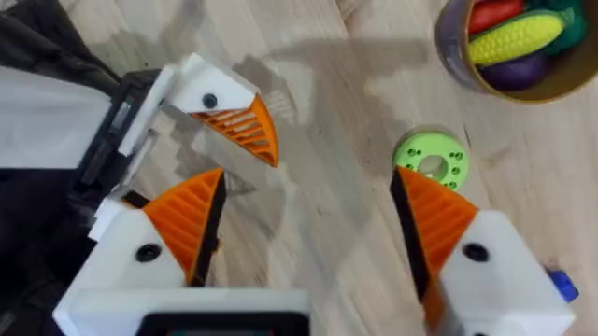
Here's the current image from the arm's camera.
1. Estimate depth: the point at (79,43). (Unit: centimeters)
Somewhere near 40.3 centimeters.
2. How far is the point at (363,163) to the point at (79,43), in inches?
That's roughly 14.6 inches.
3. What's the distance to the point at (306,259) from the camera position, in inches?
19.2 inches from the camera.
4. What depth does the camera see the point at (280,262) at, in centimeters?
Close to 49.1 centimeters.
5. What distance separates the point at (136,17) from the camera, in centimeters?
Approximately 39.7 centimeters.
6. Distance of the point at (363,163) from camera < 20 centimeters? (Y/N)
N.
